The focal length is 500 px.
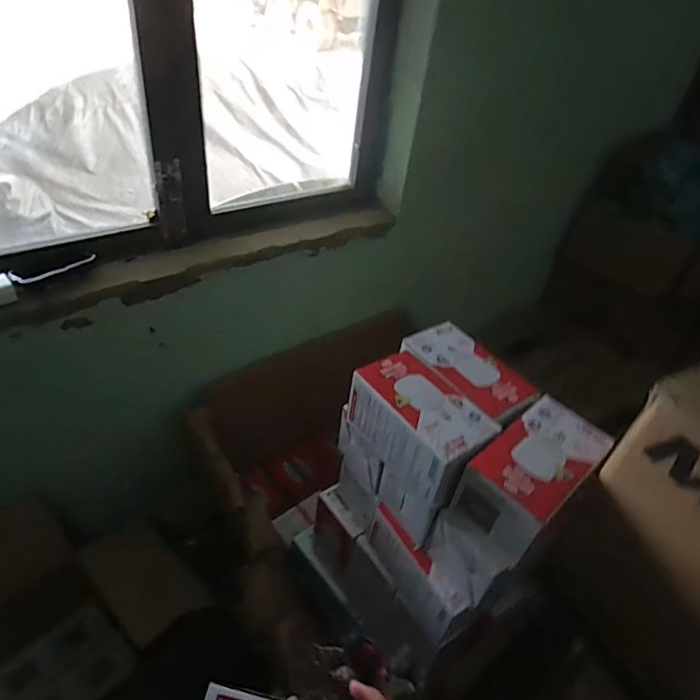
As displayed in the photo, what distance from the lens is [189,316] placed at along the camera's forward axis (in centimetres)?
86.6

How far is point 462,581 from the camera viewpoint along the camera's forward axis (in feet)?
1.754

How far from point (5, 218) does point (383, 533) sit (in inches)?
86.16

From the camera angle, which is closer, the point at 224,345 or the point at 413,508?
the point at 413,508

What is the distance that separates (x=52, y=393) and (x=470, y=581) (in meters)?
0.659

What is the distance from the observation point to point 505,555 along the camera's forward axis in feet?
1.583

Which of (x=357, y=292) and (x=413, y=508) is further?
(x=357, y=292)

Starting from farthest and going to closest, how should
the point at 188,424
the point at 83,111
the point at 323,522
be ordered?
the point at 83,111
the point at 188,424
the point at 323,522

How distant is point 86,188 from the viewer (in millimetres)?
2408

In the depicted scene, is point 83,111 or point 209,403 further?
point 83,111

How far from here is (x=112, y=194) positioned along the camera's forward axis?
247.7cm

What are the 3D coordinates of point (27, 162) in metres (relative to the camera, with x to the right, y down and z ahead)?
(-1.477, -0.857, 2.299)

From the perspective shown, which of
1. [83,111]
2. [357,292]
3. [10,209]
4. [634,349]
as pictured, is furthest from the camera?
[83,111]

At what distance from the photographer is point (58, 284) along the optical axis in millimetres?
732

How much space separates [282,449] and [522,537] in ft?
2.493

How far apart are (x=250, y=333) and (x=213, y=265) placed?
19.0cm

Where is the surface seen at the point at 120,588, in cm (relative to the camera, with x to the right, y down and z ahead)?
(-41.0, 42.8, 89.9)

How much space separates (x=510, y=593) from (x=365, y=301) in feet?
2.289

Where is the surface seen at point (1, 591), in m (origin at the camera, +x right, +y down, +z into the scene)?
(-0.546, 0.378, 0.787)

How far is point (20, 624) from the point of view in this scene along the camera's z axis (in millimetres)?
817

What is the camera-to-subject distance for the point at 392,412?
1.718 ft

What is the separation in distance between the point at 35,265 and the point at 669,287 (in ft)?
5.069

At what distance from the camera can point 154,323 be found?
836mm
